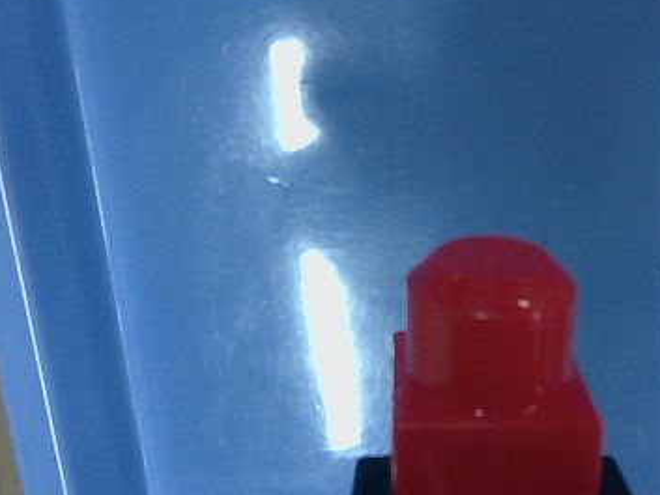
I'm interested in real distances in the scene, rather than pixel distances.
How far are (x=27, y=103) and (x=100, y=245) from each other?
48 millimetres

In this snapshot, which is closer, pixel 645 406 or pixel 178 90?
pixel 178 90

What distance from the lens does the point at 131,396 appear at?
28.0 centimetres

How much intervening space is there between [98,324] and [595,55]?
0.537 ft

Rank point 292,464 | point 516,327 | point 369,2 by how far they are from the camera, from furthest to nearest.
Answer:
point 292,464 > point 369,2 > point 516,327

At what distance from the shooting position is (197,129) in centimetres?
25.1

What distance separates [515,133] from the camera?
244 millimetres

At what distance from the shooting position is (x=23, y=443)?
255 mm

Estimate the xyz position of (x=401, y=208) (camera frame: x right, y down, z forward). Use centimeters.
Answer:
(2.1, -1.2, 25.4)

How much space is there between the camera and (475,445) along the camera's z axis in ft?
0.42

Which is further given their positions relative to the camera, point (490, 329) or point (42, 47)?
point (42, 47)

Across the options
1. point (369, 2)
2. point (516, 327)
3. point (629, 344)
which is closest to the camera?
point (516, 327)

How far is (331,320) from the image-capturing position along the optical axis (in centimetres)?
26.8

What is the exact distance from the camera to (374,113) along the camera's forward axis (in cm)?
24.5

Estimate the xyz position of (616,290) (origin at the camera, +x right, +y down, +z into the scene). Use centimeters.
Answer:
(8.7, 1.3, 25.8)

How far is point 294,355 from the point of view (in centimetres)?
27.3

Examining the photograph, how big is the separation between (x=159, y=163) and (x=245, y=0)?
53mm

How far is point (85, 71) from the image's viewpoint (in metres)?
0.25

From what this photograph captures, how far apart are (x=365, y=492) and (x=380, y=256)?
0.12 m

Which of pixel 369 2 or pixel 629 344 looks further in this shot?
pixel 629 344

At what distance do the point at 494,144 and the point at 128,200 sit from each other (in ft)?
0.35

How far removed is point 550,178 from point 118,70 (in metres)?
0.13

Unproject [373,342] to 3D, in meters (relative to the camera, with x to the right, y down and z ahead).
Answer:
(0.013, 0.029, 0.269)
